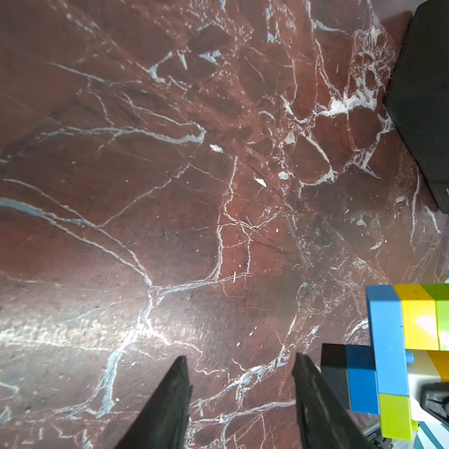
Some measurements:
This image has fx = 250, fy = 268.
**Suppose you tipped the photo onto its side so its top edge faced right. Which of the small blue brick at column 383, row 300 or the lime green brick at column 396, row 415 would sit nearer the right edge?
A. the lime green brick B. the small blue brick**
B. the small blue brick

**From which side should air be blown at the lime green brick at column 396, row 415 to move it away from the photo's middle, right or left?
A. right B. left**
B. left

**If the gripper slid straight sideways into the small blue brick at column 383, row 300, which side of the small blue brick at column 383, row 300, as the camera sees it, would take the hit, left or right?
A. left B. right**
A. left

